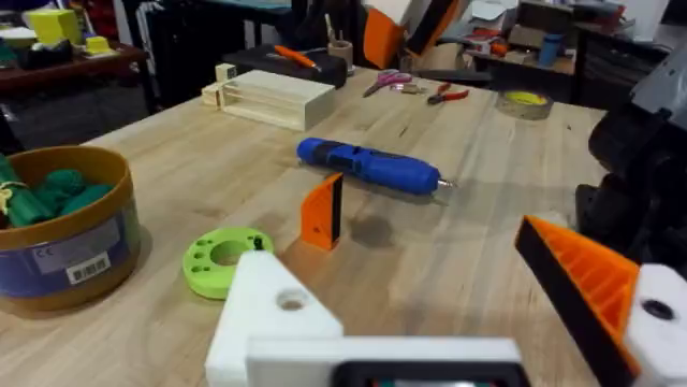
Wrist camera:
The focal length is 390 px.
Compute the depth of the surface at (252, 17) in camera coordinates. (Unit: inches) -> About 68.7 inches
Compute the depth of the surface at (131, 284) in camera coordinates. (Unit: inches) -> About 14.6 inches
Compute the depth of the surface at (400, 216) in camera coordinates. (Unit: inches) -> About 18.9 inches
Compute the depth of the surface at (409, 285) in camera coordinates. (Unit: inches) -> About 15.2 inches
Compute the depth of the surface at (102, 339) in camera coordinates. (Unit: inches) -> About 12.6 inches
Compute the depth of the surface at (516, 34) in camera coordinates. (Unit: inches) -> About 76.1 inches
